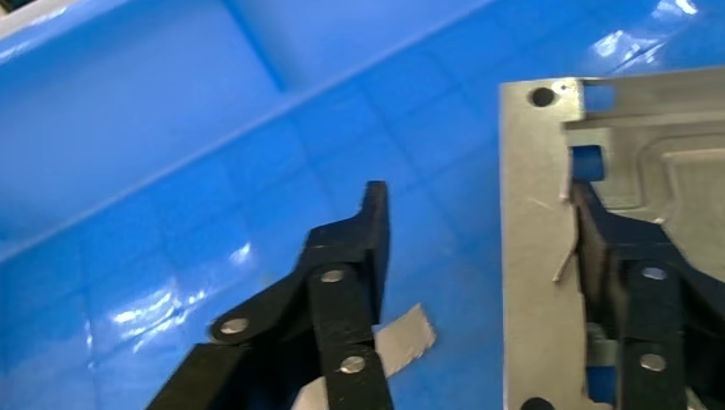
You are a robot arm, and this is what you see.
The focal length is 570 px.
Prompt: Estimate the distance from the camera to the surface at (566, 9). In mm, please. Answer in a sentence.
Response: The depth of the surface at (566, 9) is 298mm.

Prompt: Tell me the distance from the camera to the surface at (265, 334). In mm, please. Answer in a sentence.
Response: The depth at the surface at (265, 334) is 114mm.

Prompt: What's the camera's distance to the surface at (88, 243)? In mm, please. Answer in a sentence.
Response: Looking through the camera, the surface at (88, 243) is about 323mm away.

